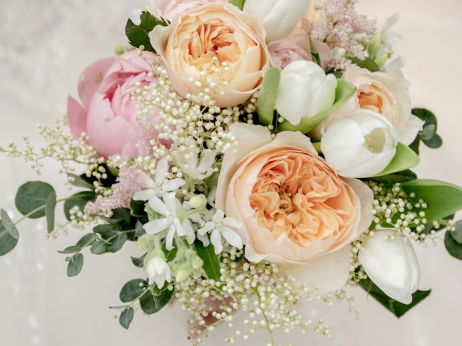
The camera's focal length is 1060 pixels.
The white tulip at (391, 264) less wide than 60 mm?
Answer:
Yes
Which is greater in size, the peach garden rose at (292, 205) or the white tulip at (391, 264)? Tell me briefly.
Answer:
The peach garden rose.
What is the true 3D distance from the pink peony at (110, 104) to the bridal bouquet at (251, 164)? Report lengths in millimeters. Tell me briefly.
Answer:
I get 114 mm.
